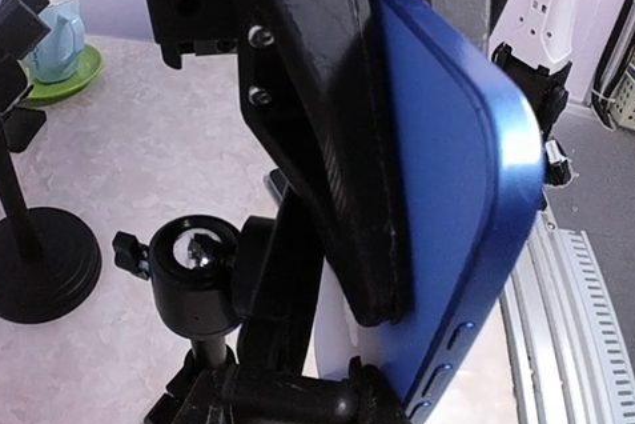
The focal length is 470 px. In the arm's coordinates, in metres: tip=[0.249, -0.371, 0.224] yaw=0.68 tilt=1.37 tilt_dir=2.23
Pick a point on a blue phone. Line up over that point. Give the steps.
Blue phone: at (466, 130)
Going straight down, the gripper lands at: (289, 387)
Offset right in the picture: about 0.012 m
Offset up in the picture: about -0.002 m
Picture right, in the arm's axes = (cos(yaw), sin(yaw)) = (cos(0.68), sin(0.68)) = (0.778, 0.629)
Picture up, in the arm's axes = (-sin(yaw), cos(yaw)) = (-0.629, 0.778)
Move = offset right * picture right + offset up * picture up = 0.012 * (0.778, 0.629) + (-0.002) * (-0.629, 0.778) = (0.011, 0.006) m
New position = tip + move = (0.249, -0.371) + (0.011, 0.006) = (0.260, -0.365) m
Distance to move = sqrt(0.011^2 + 0.006^2) = 0.013 m
Lined up to begin with (within 0.02 m)? 0.013 < 0.02, so yes
